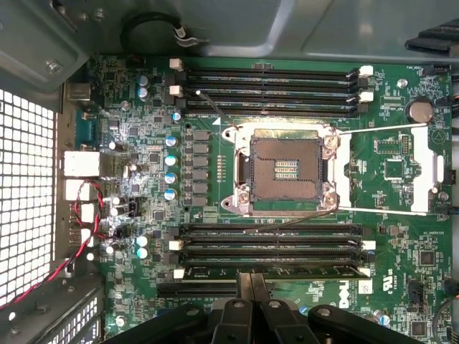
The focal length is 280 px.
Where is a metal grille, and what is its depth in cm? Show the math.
Location: (27, 203)
Edge pixels: (27, 101), (27, 288)
Apparent size = 288 - 101 = 187 px
True size ~ 10.8 cm
Distance from the camera = focal length * true size / apparent size = 280 * 10.8 / 187 = 16.2 cm
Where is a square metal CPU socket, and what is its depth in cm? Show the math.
Location: (285, 165)
Edge pixels: (250, 169), (321, 169)
Apparent size = 321 - 250 = 71 px
True size ~ 5.9 cm
Distance from the camera = focal length * true size / apparent size = 280 * 5.9 / 71 = 23.3 cm
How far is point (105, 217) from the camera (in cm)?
22.4
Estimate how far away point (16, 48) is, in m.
0.131
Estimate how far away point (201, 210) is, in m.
0.228
